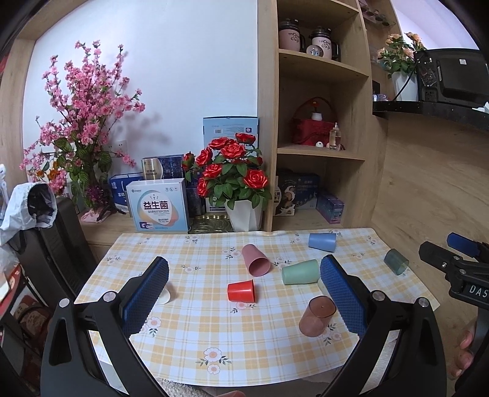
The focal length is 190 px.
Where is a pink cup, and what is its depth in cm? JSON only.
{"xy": [259, 265], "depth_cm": 58.9}
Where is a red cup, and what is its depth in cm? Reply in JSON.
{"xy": [241, 291], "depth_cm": 43.8}
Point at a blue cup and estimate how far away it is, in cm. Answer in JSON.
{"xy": [325, 242], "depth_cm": 64.0}
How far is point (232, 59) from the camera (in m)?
0.789
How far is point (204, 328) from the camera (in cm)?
37.6
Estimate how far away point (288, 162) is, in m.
1.019
